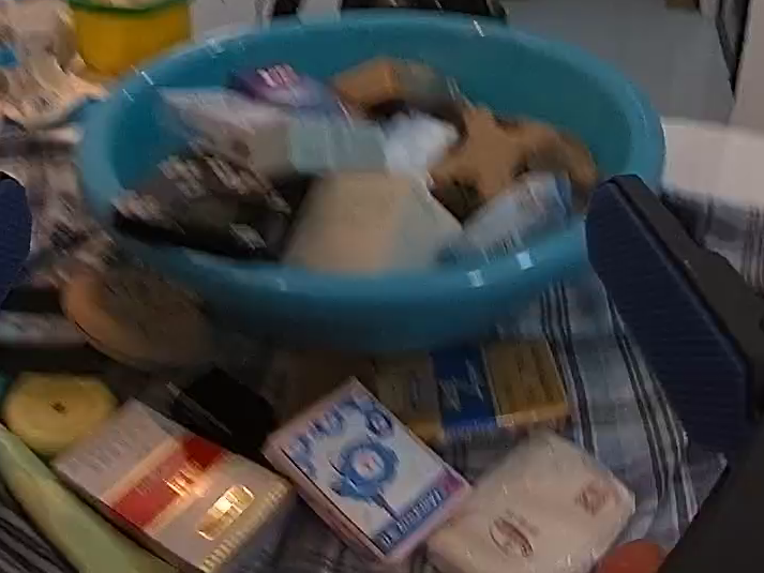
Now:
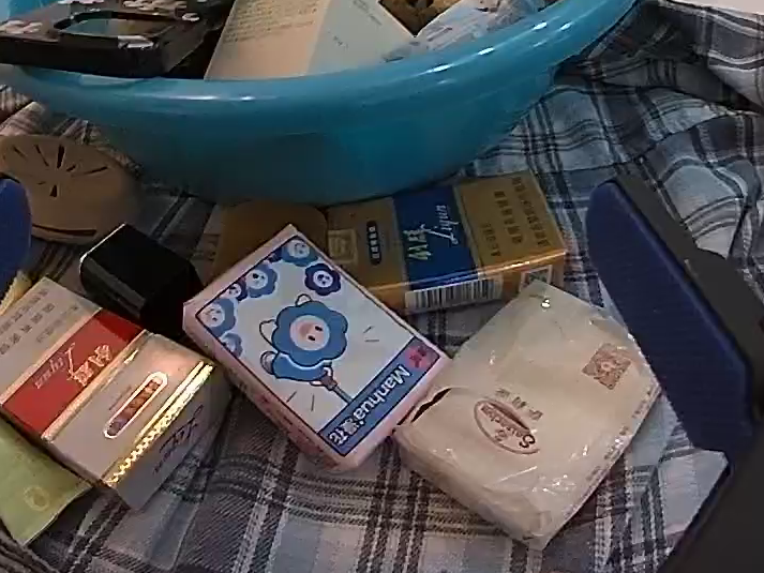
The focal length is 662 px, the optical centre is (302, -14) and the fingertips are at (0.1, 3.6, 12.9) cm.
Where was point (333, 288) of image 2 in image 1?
[387, 430]
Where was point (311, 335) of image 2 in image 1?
[369, 465]
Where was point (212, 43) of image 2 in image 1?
[293, 220]
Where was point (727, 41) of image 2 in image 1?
[721, 229]
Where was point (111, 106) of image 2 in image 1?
[213, 280]
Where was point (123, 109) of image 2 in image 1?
[223, 282]
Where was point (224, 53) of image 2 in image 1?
[304, 233]
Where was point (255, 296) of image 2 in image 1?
[327, 434]
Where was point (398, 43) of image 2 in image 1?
[448, 236]
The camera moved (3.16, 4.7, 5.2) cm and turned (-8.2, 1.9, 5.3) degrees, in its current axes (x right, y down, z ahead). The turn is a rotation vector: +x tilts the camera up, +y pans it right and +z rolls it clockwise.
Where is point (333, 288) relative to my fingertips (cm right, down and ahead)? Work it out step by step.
Same point in image 1: (387, 430)
Lens distortion: too large to triangulate
Depth by eye ~ 19.3 cm
Right of the camera ~ 1.0 cm
Down from the camera ~ 9.5 cm
Offset = (right, down, depth) - fingertips = (1.0, 9.5, 19.3) - (0.1, 3.6, 12.9) = (0.9, 5.9, 6.4) cm
Between the fingers? no
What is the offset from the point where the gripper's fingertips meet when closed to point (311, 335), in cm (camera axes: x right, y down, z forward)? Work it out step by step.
Same point in image 1: (369, 465)
Lens distortion: too large to triangulate
Depth by eye ~ 18.1 cm
Right of the camera ~ 0.3 cm
Down from the camera ~ 10.6 cm
Offset = (right, down, depth) - fingertips = (0.3, 10.6, 18.1) - (0.1, 3.6, 12.9) = (0.2, 7.0, 5.2) cm
Between the fingers? no
